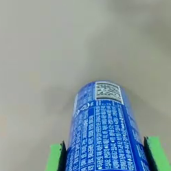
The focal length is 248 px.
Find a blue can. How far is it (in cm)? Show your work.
Location: (105, 136)
Edge pixels: (66, 158), (146, 158)
Size in pixels = 146 − 66 = 80 px
True size ≈ 4.5 cm
Depth = focal length × true size / size in pixels = 248 × 4.5 / 80 = 13.9 cm
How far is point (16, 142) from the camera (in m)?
0.258
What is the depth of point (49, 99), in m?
0.244
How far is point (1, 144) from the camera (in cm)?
26.0
